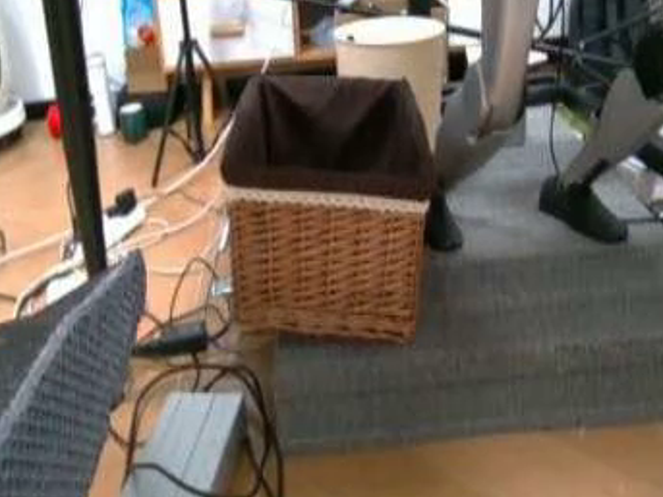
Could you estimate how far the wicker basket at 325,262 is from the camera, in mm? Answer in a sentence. The depth of the wicker basket at 325,262 is 954 mm.
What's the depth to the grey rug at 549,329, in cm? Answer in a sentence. In camera coordinates, the grey rug at 549,329 has a depth of 100.4 cm.
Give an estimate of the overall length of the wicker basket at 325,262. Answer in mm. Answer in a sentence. Measured along its longest side, the wicker basket at 325,262 is about 287 mm.
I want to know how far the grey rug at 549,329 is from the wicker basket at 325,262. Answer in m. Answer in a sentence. From the grey rug at 549,329 to the wicker basket at 325,262 it is 0.373 m.
